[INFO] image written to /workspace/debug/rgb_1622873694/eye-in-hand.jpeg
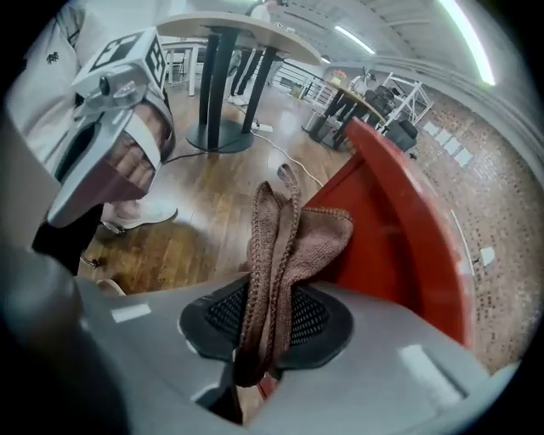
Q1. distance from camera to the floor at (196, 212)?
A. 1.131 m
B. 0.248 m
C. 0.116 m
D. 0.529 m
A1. D. 0.529 m

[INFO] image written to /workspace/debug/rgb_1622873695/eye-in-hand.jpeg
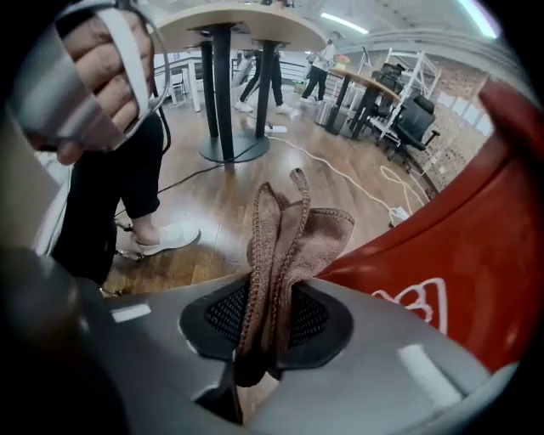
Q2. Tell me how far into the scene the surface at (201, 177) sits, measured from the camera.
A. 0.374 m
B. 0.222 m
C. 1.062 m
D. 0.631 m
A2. D. 0.631 m

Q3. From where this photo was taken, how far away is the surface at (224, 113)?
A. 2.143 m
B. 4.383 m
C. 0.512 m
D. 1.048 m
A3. C. 0.512 m

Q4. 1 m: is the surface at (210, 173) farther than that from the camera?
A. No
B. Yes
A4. A. No

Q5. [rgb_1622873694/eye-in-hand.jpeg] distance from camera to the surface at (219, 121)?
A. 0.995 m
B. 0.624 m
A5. B. 0.624 m

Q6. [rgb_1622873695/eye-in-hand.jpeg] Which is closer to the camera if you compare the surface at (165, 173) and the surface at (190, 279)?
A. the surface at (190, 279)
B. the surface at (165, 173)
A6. A. the surface at (190, 279)

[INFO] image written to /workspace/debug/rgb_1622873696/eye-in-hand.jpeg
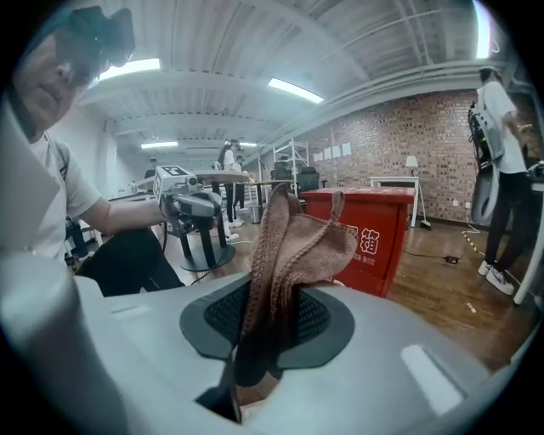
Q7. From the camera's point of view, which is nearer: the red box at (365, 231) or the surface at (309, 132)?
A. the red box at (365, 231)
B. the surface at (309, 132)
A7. A. the red box at (365, 231)

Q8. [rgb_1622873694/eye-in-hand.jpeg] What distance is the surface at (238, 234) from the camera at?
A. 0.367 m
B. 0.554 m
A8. B. 0.554 m

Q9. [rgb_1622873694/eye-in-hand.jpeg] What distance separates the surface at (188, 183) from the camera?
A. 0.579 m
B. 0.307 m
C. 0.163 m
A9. A. 0.579 m

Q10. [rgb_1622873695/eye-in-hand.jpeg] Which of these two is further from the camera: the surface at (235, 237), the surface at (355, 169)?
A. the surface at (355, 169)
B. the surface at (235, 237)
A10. A. the surface at (355, 169)

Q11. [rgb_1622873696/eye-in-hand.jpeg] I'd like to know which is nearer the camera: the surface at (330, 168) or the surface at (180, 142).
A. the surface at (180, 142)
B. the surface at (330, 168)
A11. B. the surface at (330, 168)

